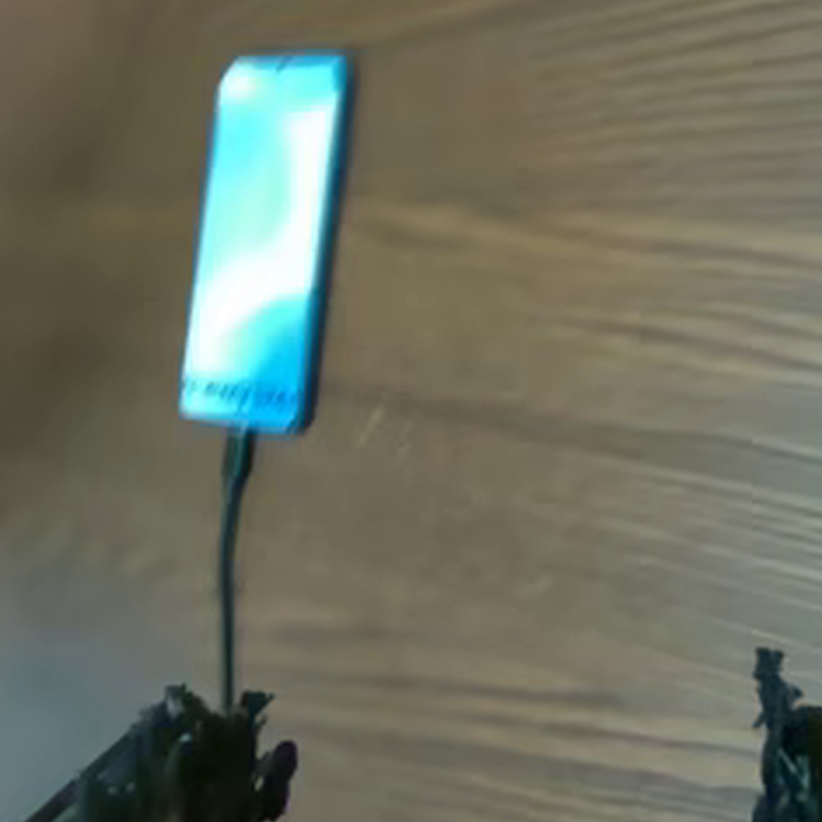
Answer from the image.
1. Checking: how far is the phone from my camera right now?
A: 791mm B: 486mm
B: 486mm
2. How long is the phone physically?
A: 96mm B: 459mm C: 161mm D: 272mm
C: 161mm
